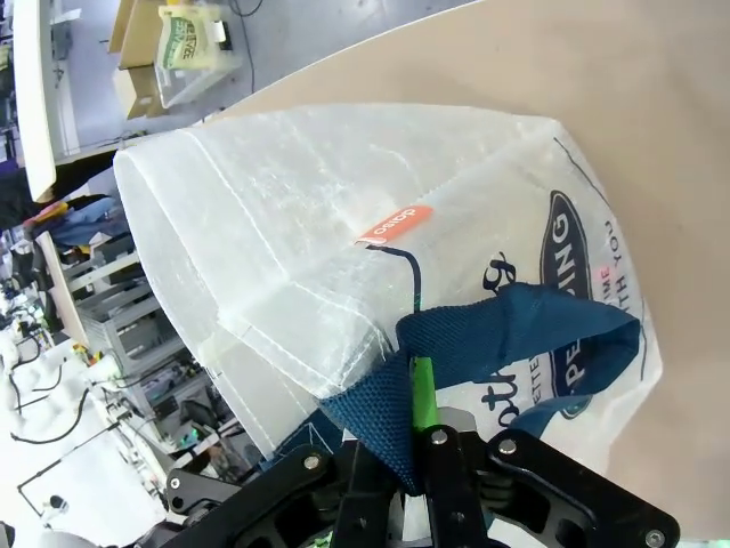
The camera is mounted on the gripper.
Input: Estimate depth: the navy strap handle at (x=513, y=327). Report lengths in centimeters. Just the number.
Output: 16
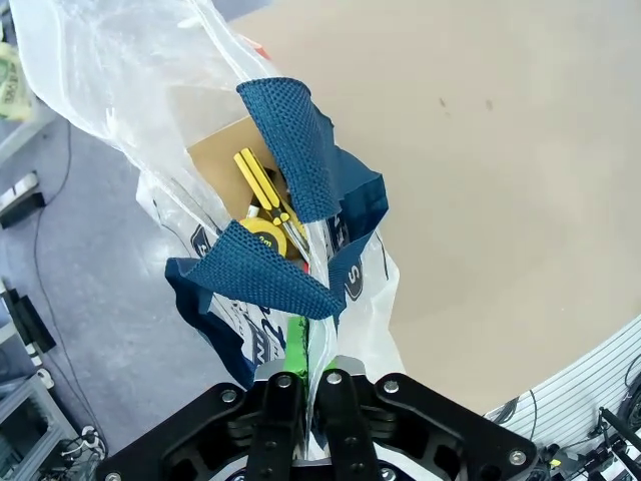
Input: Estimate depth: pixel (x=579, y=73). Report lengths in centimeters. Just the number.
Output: 34
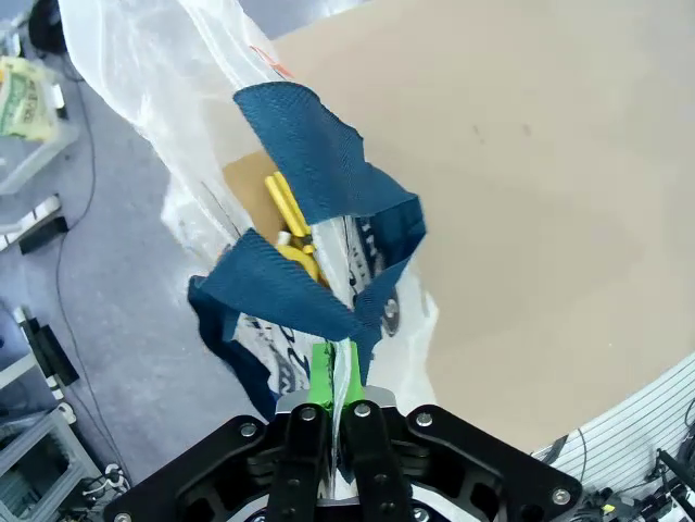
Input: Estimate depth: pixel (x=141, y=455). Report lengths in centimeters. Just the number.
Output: 148
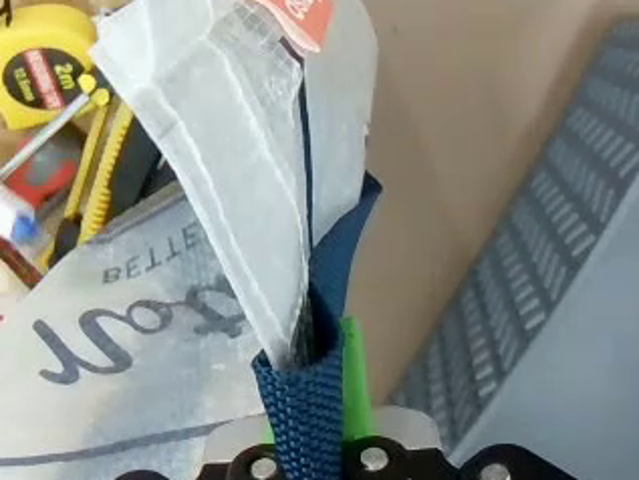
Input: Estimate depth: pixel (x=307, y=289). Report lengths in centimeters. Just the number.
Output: 11
